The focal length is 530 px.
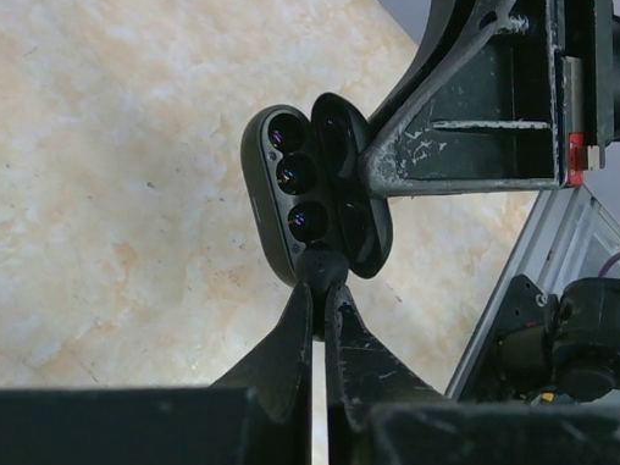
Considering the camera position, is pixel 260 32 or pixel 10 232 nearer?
pixel 10 232

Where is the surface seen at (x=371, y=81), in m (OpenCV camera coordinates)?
(0.066, -0.162, 0.561)

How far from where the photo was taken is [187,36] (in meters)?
0.46

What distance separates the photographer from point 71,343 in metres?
0.34

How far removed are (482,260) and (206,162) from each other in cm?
30.6

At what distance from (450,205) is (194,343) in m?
0.31

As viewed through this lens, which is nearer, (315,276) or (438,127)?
(315,276)

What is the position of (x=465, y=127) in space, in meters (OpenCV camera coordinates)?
(0.057, -0.038, 0.191)

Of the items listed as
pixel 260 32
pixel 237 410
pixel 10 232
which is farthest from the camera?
pixel 260 32

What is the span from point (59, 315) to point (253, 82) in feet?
0.85

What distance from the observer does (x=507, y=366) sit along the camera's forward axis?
1.596 feet

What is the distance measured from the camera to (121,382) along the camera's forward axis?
34.4 cm

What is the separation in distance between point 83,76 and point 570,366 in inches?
17.21

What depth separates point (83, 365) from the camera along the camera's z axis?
1.101ft

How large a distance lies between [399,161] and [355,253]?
0.04 meters

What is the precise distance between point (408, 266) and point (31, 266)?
315mm

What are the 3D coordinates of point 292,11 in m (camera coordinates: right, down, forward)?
(-0.018, -0.226, 0.537)

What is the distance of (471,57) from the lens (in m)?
0.19

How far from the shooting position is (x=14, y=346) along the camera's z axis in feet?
1.05

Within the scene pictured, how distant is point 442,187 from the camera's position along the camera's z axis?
0.614 ft

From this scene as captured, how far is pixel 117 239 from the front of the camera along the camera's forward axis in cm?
37.3

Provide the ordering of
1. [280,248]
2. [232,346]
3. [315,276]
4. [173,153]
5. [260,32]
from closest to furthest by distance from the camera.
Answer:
[315,276] → [280,248] → [232,346] → [173,153] → [260,32]

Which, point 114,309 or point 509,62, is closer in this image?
point 509,62
